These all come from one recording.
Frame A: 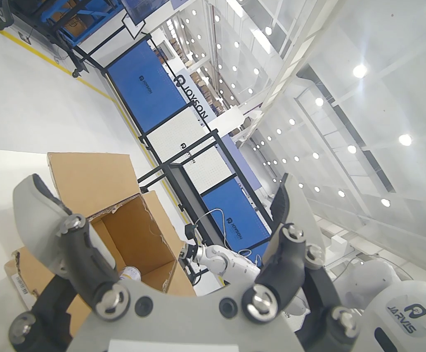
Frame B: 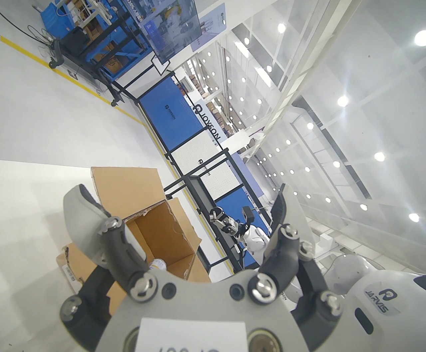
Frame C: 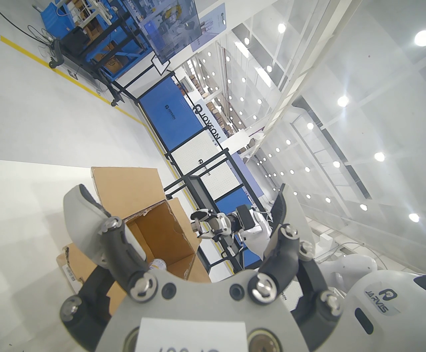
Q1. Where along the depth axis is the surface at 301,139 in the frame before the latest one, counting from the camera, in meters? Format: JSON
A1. {"estimate_m": 5.36}

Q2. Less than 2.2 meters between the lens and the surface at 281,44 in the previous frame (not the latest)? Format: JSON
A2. {"estimate": false}

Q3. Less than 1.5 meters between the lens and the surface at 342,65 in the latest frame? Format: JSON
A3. {"estimate": false}

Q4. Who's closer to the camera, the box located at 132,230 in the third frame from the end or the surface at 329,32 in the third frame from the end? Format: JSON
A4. {"estimate": "box located at 132,230 in the third frame from the end"}

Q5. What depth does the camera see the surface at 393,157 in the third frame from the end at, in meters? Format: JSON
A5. {"estimate_m": 4.56}

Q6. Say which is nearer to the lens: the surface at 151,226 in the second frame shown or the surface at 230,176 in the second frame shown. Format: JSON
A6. {"estimate": "surface at 151,226 in the second frame shown"}

